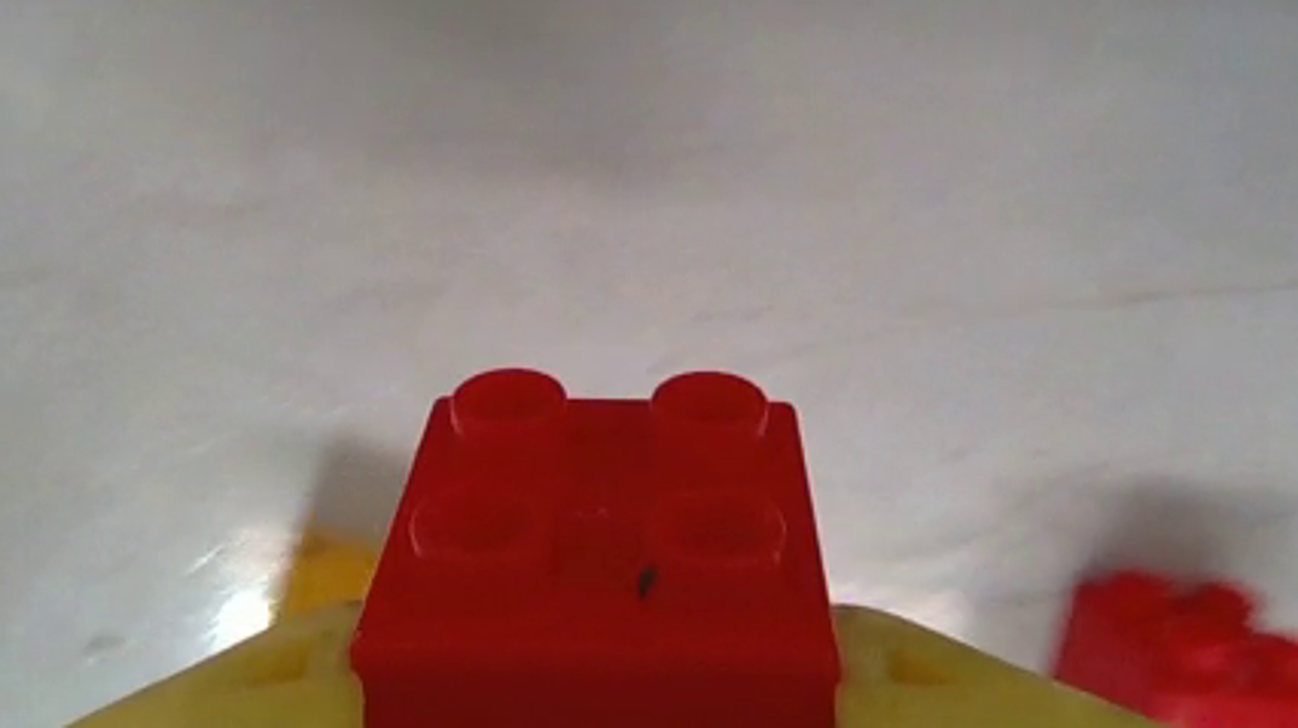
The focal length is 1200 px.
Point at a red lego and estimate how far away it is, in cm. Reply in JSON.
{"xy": [592, 641], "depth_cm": 7.1}
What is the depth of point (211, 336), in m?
0.18
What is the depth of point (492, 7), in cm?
17.2
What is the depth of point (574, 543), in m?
0.08
